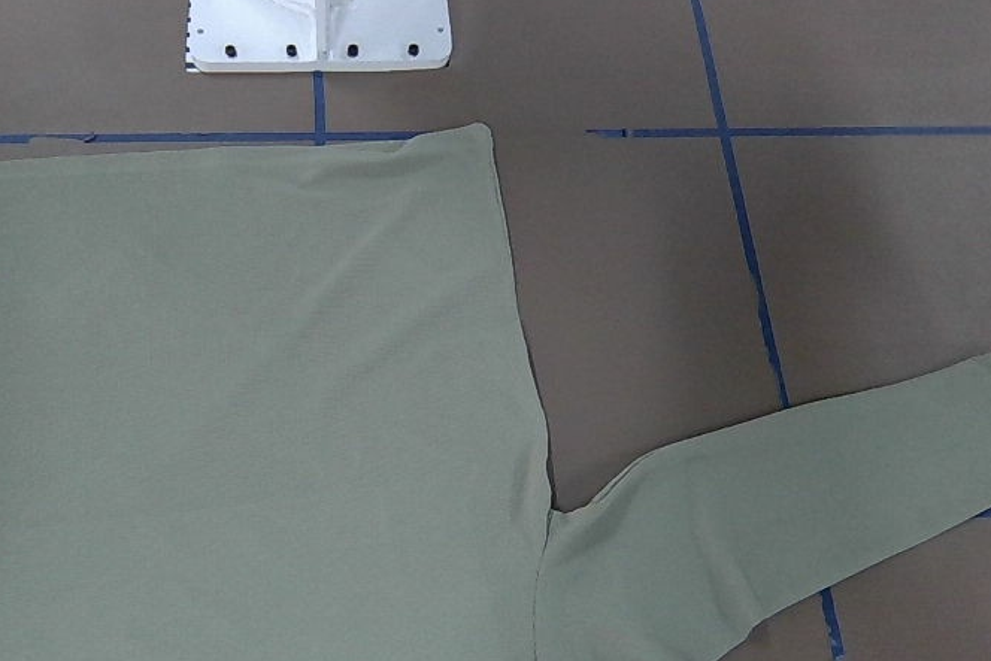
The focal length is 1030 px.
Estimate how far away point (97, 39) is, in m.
1.032
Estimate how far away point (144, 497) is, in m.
0.838
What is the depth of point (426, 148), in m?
0.984
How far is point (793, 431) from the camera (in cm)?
88.5
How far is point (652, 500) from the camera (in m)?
0.854
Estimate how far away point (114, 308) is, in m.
0.907
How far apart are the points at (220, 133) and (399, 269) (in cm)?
23.2
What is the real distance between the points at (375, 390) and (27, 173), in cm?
39.1
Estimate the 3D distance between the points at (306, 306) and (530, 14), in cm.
42.0
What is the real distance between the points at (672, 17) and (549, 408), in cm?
47.8
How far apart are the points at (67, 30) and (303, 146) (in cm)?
27.9
